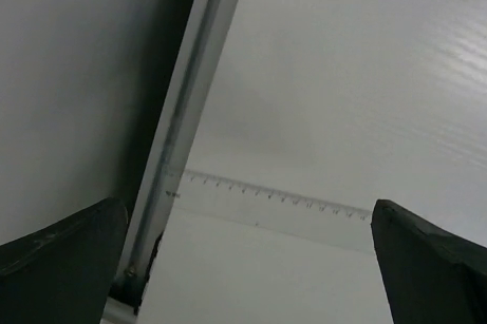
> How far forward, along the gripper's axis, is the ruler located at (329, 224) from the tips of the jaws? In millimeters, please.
About 76 millimeters.
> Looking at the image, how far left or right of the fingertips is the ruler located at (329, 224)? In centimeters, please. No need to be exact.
5 centimeters right.
